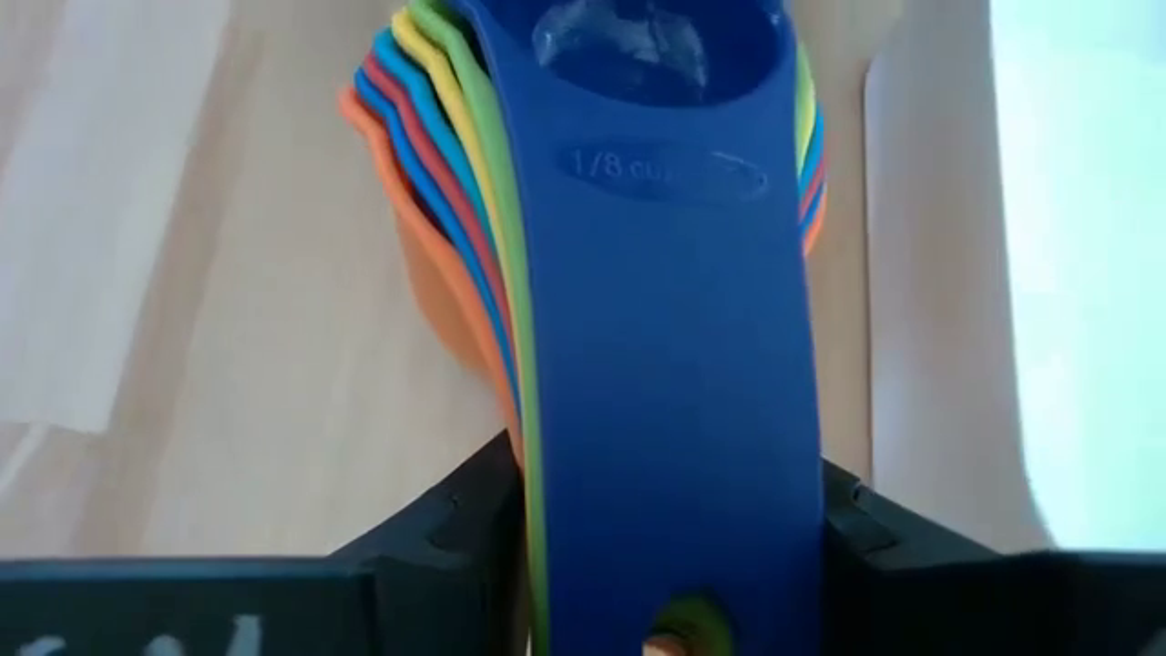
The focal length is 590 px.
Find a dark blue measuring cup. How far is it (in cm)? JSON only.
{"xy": [645, 84], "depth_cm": 7.0}
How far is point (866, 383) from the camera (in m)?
0.17
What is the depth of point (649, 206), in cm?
6.8
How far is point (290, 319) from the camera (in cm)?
16.5
